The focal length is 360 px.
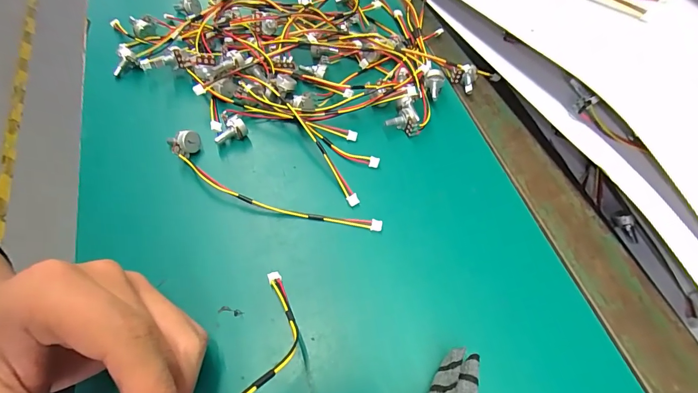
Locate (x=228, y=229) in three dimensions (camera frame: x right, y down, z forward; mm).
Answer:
(-83, 23, 248)

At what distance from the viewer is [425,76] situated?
0.301 meters

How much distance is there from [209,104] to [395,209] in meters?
0.179

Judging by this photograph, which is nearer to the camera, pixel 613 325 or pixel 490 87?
pixel 613 325

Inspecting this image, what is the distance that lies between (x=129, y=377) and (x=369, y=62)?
28.6 cm

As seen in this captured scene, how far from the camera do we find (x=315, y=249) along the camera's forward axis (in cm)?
23.9

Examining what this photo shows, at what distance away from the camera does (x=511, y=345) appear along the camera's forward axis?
21.9cm

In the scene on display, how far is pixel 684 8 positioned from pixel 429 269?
0.917 ft

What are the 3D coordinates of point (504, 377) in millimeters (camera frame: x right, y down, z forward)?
(92, 107, 213)

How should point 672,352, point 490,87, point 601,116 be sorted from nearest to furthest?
point 672,352
point 601,116
point 490,87

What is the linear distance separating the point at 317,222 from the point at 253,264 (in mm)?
50

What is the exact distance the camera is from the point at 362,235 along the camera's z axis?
0.245 metres

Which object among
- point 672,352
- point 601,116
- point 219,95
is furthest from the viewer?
point 219,95

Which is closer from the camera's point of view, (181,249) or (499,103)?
(181,249)

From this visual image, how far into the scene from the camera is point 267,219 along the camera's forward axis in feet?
0.823

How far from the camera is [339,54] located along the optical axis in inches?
12.59

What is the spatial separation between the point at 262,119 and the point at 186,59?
0.081 m

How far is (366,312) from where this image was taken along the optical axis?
0.223 m

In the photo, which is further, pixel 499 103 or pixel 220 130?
pixel 499 103

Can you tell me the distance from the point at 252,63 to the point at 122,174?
0.130 meters

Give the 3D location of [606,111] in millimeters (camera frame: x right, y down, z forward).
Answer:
(178, -58, 249)

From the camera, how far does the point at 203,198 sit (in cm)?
26.5

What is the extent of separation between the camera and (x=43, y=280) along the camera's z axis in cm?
13.8
